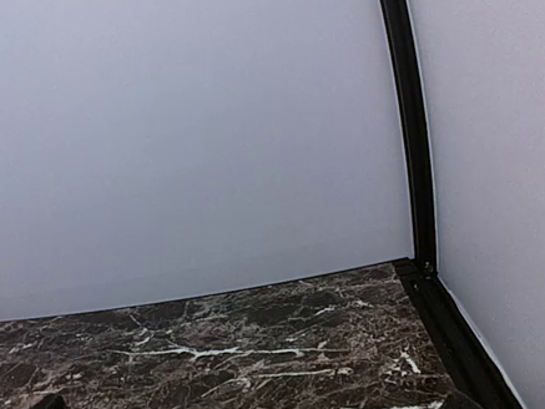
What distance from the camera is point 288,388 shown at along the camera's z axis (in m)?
0.427

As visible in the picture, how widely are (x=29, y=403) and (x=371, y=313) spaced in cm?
46.1

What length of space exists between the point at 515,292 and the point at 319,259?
33.7cm

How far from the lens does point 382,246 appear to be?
0.663 m

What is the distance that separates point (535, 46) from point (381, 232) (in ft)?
1.384

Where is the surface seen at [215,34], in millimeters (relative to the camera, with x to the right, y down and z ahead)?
(-78, -238, 562)

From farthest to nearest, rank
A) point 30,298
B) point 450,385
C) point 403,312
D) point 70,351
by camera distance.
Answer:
point 30,298 → point 70,351 → point 403,312 → point 450,385

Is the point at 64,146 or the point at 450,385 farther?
the point at 64,146

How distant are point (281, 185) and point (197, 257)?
0.579 ft

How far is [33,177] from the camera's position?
626 millimetres

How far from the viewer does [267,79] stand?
0.582m

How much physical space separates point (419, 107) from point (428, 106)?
0.021 metres

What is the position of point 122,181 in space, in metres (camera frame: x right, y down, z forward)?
(-0.229, -0.036, 0.628)

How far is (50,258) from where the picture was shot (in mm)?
671

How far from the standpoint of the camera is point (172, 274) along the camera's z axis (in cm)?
67.9

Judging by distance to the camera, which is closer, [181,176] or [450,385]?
[450,385]

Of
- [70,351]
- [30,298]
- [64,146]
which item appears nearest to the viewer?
[70,351]

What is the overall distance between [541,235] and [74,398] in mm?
542

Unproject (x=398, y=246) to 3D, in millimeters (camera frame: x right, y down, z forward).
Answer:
(202, 66, 663)

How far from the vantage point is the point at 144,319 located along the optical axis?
24.24 inches

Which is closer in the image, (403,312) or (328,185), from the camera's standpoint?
(403,312)

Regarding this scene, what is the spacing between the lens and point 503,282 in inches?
16.07

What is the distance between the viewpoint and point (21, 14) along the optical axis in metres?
0.541
